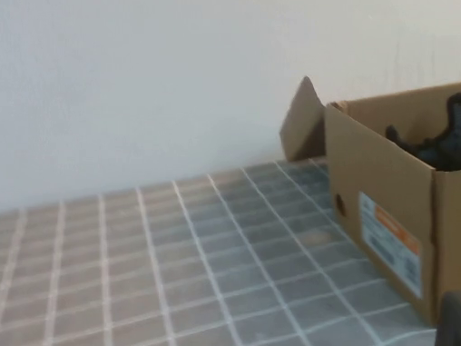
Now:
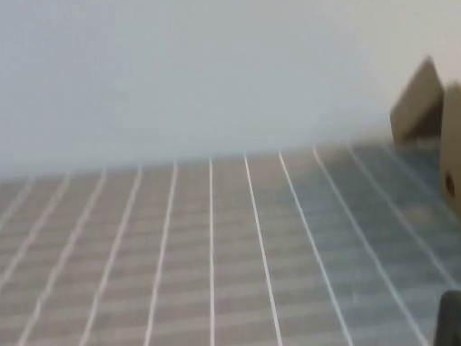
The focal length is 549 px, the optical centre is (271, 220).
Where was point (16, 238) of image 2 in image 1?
out of view
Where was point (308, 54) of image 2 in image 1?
[191, 79]
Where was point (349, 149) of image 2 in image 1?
[244, 172]
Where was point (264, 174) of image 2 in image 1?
[158, 207]
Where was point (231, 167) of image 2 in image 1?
[123, 202]
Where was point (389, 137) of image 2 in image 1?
[282, 158]
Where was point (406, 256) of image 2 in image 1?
[306, 286]
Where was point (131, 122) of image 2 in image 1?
[5, 164]
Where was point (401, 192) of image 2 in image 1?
[297, 214]
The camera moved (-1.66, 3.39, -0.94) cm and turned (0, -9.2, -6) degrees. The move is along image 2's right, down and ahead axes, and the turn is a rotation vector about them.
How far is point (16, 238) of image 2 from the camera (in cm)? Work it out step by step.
Same point in image 1: out of view, so can't triangulate
Estimated depth ≈ 58.7 cm
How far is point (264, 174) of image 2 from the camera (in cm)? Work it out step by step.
Same point in image 1: (158, 207)
Lens distortion: small
Without the rotation = (158, 207) rotated by (0, 9.2, 6) degrees = (249, 200)
Disparity in y = 200 - 174 = 26 px
Pixels from centre = 200 - 220 = -20 px
Depth = (focal length * move down - pixels from centre * move ahead) / disparity = (549 * 3.39 - (-20) * (-0.94)) / 26 = (1861.11 - 18.8) / 26 = 1842.31 / 26 = 70.9 cm
